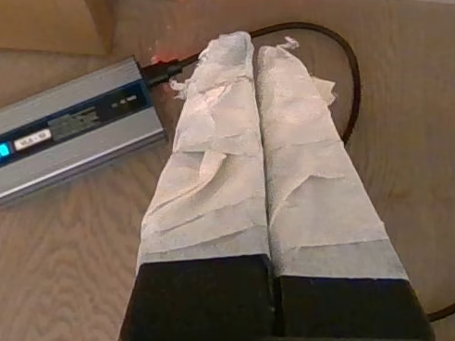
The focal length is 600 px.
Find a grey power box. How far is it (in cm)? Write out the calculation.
Pixel: (89, 119)
Edge pixels: (45, 92), (77, 173)
Span in the image = √((77 - 45)² + (173 - 92)²) = 87 px
True span ≈ 10.6 cm
Depth = focal length × true span / span in the image = 600 × 10.6 / 87 = 73.1 cm
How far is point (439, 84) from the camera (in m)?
0.767
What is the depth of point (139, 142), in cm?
70.5
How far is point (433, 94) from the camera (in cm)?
76.2
